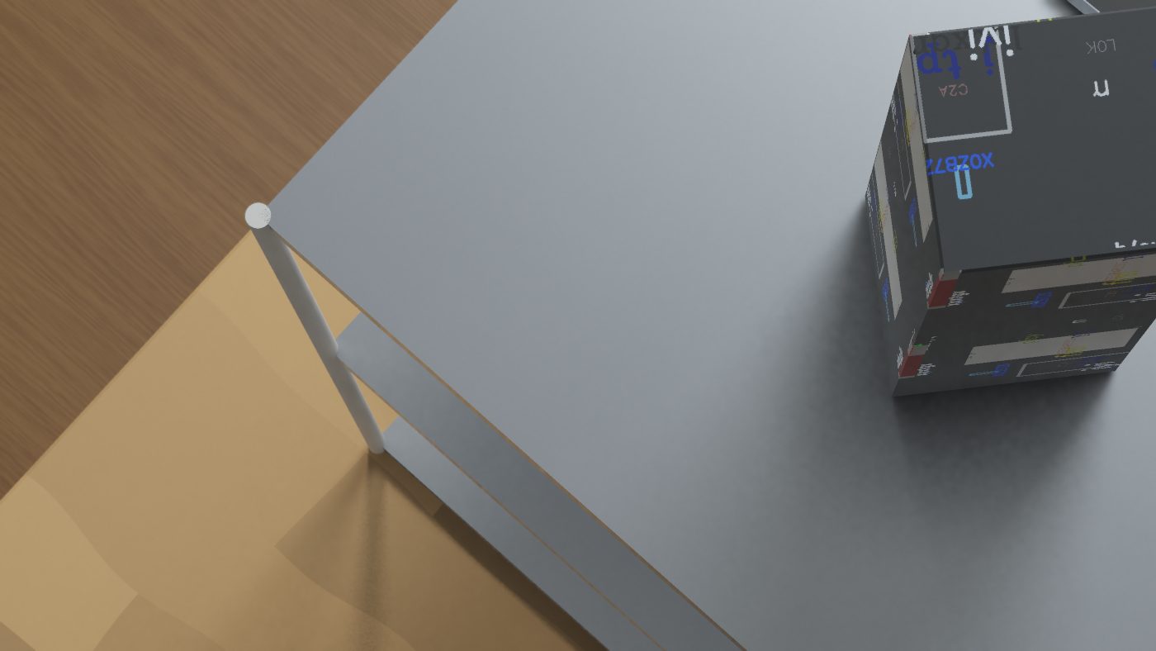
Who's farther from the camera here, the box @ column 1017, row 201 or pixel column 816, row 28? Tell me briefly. Pixel column 816, row 28, by depth.
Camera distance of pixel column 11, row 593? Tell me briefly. 1.60 meters from the camera.
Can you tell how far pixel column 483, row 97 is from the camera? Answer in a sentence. I'd estimate 1.12 meters.
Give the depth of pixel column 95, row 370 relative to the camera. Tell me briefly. About 2.45 meters from the camera.
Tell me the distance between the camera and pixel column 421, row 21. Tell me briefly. Looks like 2.49 meters.
